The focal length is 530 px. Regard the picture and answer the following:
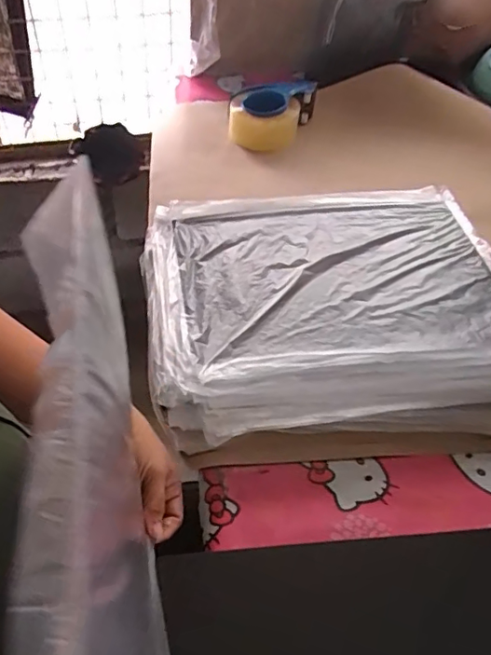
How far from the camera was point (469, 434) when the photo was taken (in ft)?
1.897

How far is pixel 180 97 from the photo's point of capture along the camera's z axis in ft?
3.567

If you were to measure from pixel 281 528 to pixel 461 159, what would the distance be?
0.759 m

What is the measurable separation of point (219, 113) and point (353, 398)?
657 mm

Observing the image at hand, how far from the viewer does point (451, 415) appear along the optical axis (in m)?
0.579

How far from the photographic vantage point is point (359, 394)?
56.2cm

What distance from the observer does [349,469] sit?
1.793 ft

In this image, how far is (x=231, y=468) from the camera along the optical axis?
53.8 cm

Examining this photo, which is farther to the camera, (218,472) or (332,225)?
(332,225)

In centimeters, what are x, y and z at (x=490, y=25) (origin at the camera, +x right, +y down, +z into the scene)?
(47.1, -58.2, 115.0)

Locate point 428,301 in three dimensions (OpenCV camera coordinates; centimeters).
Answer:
(20.6, -2.4, 63.7)

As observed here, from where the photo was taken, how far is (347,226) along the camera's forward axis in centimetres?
72.0

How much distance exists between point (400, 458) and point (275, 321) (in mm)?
195

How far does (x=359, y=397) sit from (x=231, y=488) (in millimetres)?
164

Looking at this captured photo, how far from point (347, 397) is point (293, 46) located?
0.845 m

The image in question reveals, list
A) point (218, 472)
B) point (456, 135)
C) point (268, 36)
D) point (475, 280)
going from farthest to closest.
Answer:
point (268, 36), point (456, 135), point (475, 280), point (218, 472)

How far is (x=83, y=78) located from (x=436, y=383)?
0.969 m

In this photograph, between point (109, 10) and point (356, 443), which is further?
point (109, 10)

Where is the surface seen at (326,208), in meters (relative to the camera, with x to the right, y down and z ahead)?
(0.104, -0.154, 0.741)

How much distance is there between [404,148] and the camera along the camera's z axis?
39.94 inches

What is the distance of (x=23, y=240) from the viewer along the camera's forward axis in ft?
4.314

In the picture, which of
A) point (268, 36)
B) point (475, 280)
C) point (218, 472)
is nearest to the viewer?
point (218, 472)

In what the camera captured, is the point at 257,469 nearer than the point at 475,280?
Yes
